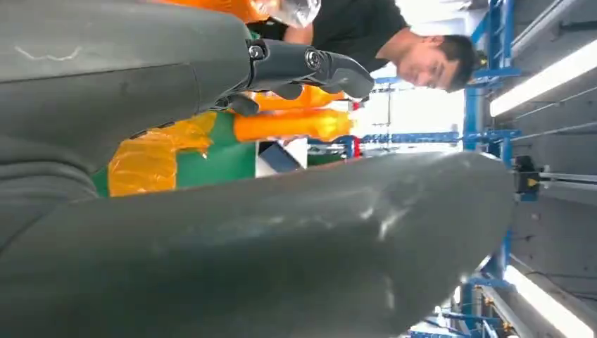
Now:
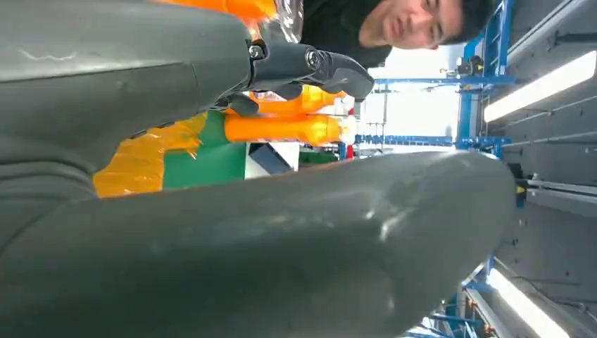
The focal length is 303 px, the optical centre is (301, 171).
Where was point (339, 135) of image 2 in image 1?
[349, 129]
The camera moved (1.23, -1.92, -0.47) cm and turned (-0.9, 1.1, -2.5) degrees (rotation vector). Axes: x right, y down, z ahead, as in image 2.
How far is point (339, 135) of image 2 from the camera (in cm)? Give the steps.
Same point in image 1: (349, 129)
Lens distortion: small
Corrected for the turn = (349, 129) rotated by (0.9, -1.1, 2.5) degrees = (345, 126)
Parallax in y = 126 - 135 = -9 px, too small to triangulate
Estimated depth ≈ 64.7 cm
